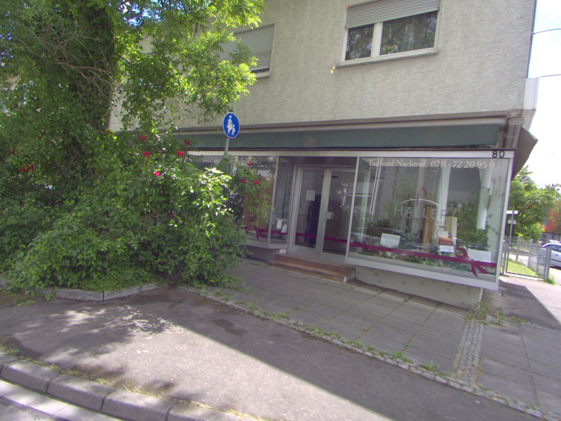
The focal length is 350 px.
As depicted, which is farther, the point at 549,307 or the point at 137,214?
the point at 549,307

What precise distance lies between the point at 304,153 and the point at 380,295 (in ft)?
11.3

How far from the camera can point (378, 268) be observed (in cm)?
693

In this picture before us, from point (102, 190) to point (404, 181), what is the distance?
10.0 metres

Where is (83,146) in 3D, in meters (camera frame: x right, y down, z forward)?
(-3.28, -1.02, 5.74)

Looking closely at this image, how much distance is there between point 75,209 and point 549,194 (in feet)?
128

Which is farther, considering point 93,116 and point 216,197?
point 93,116

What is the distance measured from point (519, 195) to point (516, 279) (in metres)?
23.3

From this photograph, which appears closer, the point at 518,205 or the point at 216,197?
the point at 216,197

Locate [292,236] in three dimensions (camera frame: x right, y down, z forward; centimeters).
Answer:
(32, 67, 917)

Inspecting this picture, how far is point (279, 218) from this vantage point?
918 cm

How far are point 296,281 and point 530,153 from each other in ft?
17.2

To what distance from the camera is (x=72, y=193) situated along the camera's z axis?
569cm

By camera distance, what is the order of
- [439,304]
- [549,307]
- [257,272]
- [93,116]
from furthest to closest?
[549,307], [257,272], [439,304], [93,116]

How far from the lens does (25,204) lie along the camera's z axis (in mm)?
5721

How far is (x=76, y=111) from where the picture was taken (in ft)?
18.0

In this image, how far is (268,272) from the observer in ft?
24.6

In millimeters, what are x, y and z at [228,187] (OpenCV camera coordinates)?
(-724, -298, 4794)

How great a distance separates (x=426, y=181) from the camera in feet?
39.2

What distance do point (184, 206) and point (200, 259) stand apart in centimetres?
80

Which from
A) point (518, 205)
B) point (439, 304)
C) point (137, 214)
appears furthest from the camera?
point (518, 205)

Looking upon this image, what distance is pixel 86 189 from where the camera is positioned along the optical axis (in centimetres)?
557

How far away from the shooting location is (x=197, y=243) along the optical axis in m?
5.21
